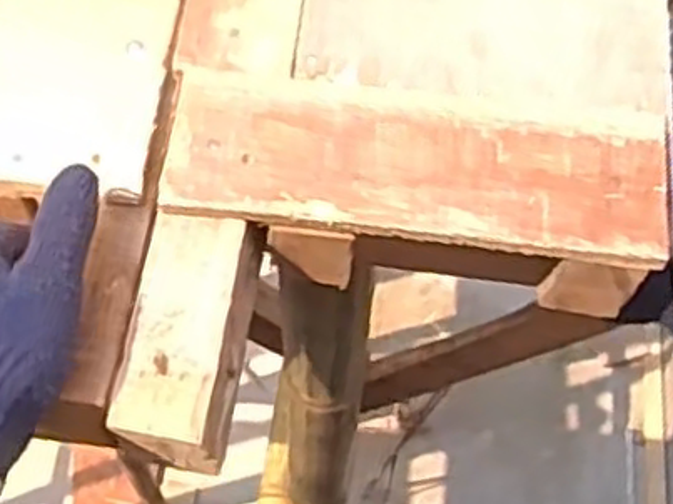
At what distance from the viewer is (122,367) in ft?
1.608

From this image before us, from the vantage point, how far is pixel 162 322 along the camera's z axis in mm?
503

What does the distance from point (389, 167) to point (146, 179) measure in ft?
0.407

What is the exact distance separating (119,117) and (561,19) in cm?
25.2

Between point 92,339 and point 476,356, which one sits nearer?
point 92,339

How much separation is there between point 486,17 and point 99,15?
0.712ft

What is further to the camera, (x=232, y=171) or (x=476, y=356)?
(x=476, y=356)

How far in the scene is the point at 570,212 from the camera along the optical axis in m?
0.523

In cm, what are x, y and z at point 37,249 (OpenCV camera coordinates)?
(-13.6, -0.1, 47.1)

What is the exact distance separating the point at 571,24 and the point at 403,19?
95mm

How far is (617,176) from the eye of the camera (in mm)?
535

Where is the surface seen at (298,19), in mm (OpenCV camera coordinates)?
(-21, -130, 578)

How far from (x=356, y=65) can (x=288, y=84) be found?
0.130ft

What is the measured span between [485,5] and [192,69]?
0.557 ft

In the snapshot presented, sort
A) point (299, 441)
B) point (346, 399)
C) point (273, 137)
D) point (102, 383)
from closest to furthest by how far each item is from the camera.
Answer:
point (102, 383) → point (273, 137) → point (346, 399) → point (299, 441)

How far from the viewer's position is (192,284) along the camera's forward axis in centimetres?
51.5

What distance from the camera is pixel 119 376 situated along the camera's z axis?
1.600ft

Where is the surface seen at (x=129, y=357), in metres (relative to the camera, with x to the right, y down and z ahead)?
(-0.098, 0.050, 0.492)

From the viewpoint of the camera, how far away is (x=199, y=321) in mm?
504

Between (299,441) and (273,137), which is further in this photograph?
(299,441)

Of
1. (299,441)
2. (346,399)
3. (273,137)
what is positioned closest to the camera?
(273,137)

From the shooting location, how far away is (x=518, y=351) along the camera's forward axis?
34.85 inches

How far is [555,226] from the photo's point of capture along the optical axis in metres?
0.520
